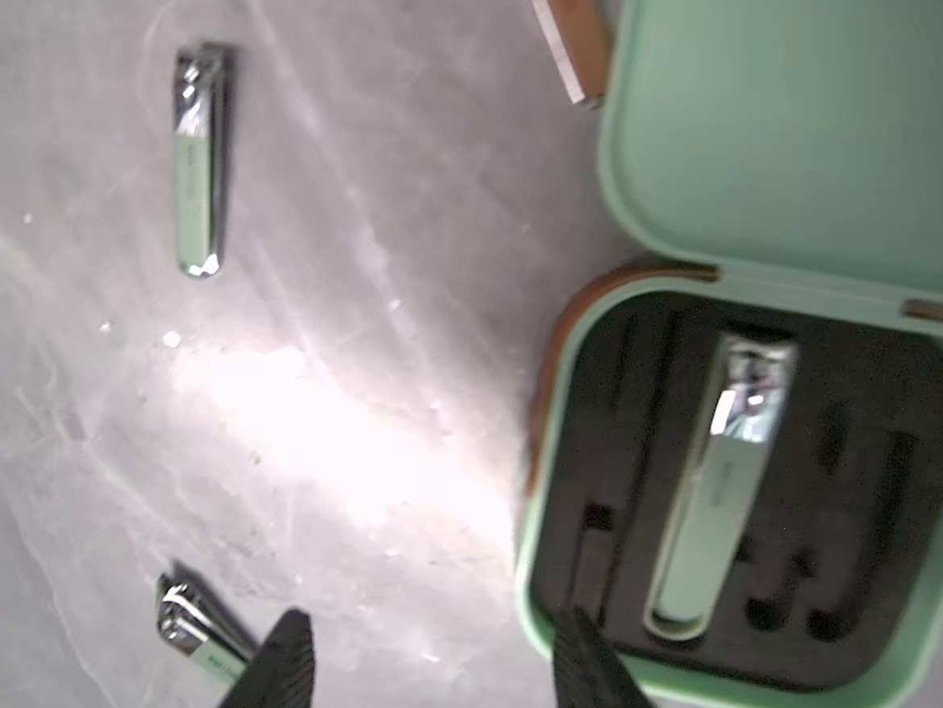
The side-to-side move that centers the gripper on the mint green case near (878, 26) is 11.3 centimeters right.
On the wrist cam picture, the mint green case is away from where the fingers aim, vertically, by 9.2 centimeters up.
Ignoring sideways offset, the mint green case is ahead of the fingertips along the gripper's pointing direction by 8.6 centimeters.
